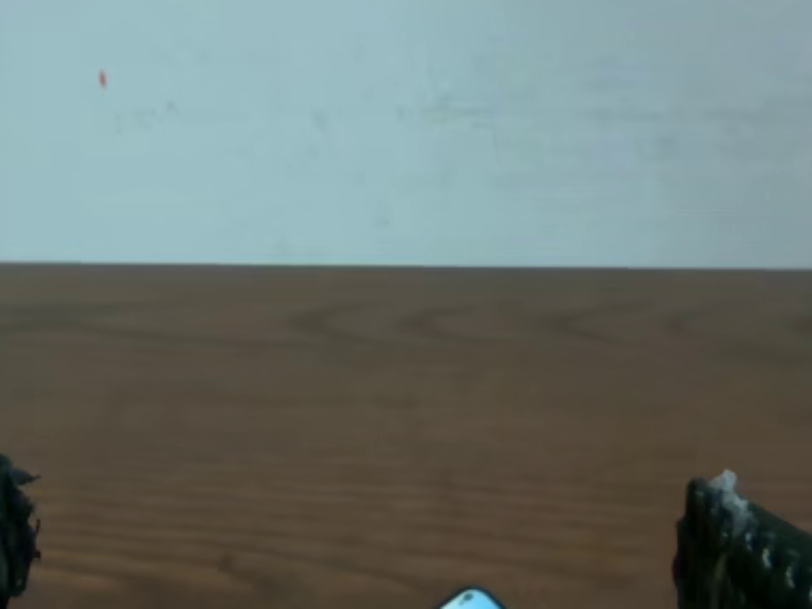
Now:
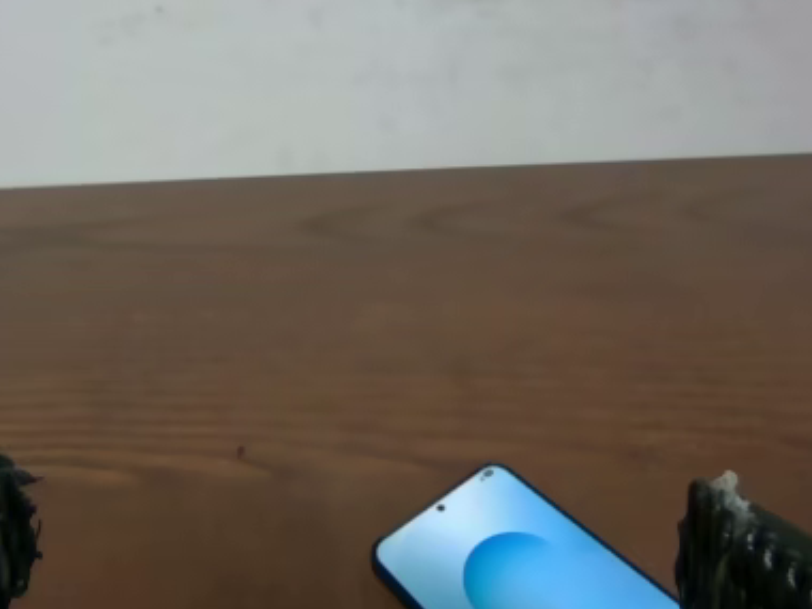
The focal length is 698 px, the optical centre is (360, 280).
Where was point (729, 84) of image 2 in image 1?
[710, 201]
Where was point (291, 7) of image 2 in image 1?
[297, 109]
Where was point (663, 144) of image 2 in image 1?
[646, 253]
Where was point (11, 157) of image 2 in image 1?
[14, 233]
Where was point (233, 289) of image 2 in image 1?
[226, 384]
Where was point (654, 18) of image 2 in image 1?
[640, 137]
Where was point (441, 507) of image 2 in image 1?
out of view
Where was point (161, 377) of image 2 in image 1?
[150, 475]
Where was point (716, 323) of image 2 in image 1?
[694, 445]
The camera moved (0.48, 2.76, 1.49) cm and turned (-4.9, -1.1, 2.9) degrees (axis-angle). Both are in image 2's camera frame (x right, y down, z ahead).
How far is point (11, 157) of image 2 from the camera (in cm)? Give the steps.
Match in image 1: (14, 233)
Lens distortion: small
Without the rotation = (14, 233) rotated by (4.9, 1.1, -2.9) degrees = (24, 191)
Parallax in y = 191 - 157 = 34 px
Pixels from centre = 191 - 280 = -89 px
Depth = (focal length * move down - pixels from centre * move ahead) / parallax = (698 * 2.76 - (-89) * 1.49) / 34 = (1926.48 - (-132.61)) / 34 = 2059.09 / 34 = 60.6 cm
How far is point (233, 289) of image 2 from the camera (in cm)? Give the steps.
Match in image 1: (226, 384)
Lens distortion: small
Without the rotation = (226, 384) rotated by (4.9, 1.1, -2.9) degrees = (245, 330)
Parallax in y = 330 - 289 = 41 px
Pixels from centre = 330 - 280 = 50 px
Depth = (focal length * move down - pixels from centre * move ahead) / parallax = (698 * 2.76 - 50 * 1.49) / 41 = (1926.48 - 74.5) / 41 = 1851.98 / 41 = 45.2 cm
